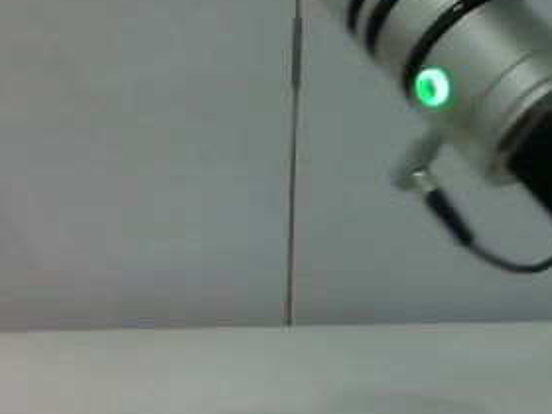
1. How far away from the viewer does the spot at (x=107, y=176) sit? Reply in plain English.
From the lens, the spot at (x=107, y=176) is about 31 inches away.
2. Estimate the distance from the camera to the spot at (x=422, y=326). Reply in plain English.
Measured from the camera, the spot at (x=422, y=326) is 33 inches away.
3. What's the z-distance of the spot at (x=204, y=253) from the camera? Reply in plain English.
In camera coordinates, the spot at (x=204, y=253) has a depth of 32 inches.
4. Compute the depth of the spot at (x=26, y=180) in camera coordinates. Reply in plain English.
The estimated depth of the spot at (x=26, y=180) from the camera is 31 inches.
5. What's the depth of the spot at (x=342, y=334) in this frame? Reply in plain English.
Looking through the camera, the spot at (x=342, y=334) is about 32 inches away.
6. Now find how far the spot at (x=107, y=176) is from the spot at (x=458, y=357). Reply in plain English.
The real-world distance between the spot at (x=458, y=357) and the spot at (x=107, y=176) is approximately 10 inches.
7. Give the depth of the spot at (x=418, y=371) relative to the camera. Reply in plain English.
The spot at (x=418, y=371) appears at a camera distance of 29 inches.
